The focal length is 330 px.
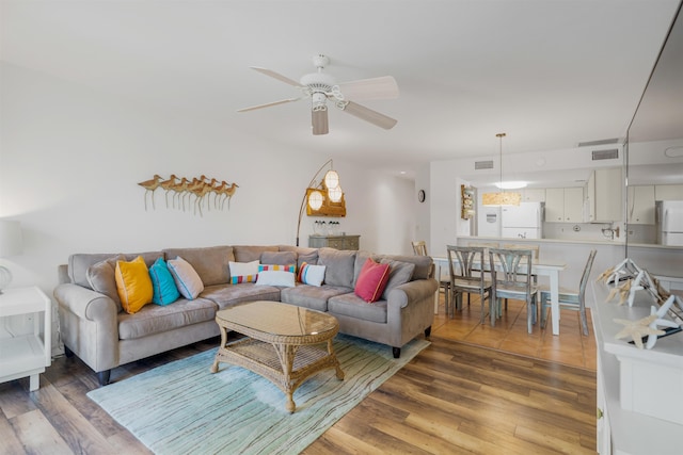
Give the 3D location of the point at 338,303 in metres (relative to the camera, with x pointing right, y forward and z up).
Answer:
(-0.03, 3.31, -0.76)

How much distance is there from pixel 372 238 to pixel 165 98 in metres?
5.16

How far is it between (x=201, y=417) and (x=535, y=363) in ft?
8.89

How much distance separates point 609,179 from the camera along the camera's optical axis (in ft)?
15.8

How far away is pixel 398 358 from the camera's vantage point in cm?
298

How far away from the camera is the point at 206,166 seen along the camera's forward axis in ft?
13.9

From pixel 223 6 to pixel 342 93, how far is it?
897 millimetres

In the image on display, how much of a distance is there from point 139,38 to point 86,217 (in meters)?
1.87

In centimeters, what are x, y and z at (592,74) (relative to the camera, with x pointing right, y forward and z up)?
(209, 274, 128)

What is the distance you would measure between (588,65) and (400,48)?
60.5 inches

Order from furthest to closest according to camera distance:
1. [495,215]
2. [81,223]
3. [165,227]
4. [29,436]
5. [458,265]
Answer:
1. [495,215]
2. [458,265]
3. [165,227]
4. [81,223]
5. [29,436]

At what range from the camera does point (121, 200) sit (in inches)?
137

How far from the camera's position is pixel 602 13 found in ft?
6.47

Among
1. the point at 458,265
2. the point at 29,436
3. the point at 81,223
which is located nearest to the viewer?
the point at 29,436

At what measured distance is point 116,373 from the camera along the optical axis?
8.80 ft

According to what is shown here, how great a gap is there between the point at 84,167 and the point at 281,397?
288 cm

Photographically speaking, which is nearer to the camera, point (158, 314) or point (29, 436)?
point (29, 436)

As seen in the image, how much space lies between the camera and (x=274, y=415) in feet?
6.96

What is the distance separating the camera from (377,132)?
4.59m

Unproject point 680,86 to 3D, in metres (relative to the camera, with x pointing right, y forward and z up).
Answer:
(1.22, 1.19, 0.51)

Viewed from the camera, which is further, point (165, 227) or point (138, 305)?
point (165, 227)

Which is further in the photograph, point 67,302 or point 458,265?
point 458,265

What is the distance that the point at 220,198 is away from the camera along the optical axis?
4.42 m
